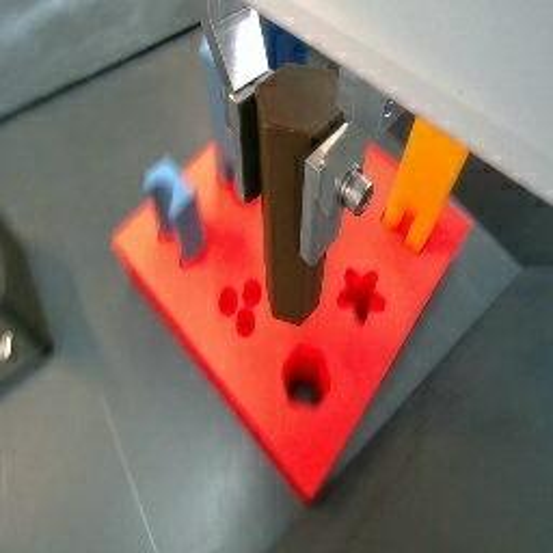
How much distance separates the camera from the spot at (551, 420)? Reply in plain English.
20.6 centimetres or so.

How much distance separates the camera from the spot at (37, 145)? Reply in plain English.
42.1 centimetres or so.

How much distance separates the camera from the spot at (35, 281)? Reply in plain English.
34.0 centimetres or so.

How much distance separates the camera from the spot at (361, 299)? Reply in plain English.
29.0 centimetres or so.

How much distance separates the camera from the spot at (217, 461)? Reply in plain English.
27.1 centimetres or so.

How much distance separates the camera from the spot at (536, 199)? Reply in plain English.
31.1 centimetres or so.

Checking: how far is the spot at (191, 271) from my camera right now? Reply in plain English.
About 28.4 centimetres from the camera.

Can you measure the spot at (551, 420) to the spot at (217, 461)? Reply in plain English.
That's roughly 23.0 centimetres.

